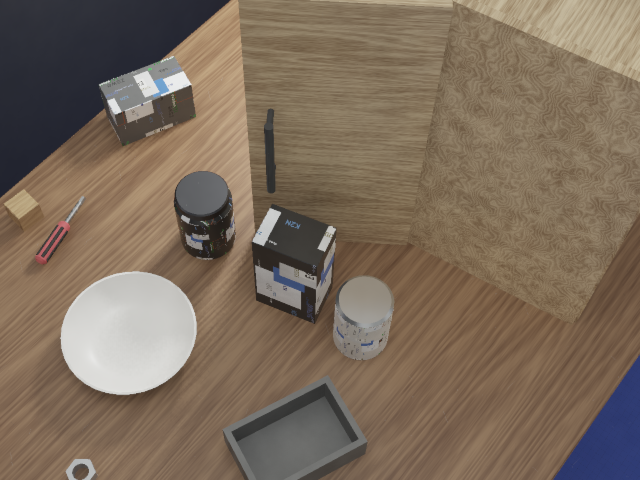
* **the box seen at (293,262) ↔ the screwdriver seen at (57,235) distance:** 38 cm.
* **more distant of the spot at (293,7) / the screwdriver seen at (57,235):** The screwdriver seen at (57,235).
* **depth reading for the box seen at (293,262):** 120 cm.
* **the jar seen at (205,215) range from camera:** 127 cm.
